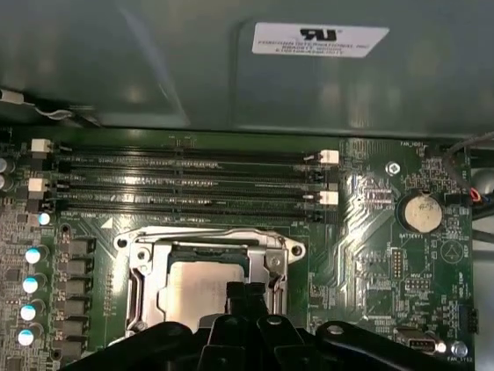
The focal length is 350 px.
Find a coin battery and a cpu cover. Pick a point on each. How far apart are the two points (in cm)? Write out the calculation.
Coin battery: at (423, 209), depth ≈ 18.3 cm
Cpu cover: at (144, 279), depth ≈ 18.2 cm
Offset in the image plane ≈ 15.1 cm
Depth offset = 18.3 - 18.2 = 0.1 cm
Total distance = sqrt(offset in the image plane^2 + depth offset^2) = sqrt(15.1^2 + 0.1^2) = 15.1 cm
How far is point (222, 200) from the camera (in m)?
0.189
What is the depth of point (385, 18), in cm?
7.2
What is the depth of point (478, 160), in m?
0.205
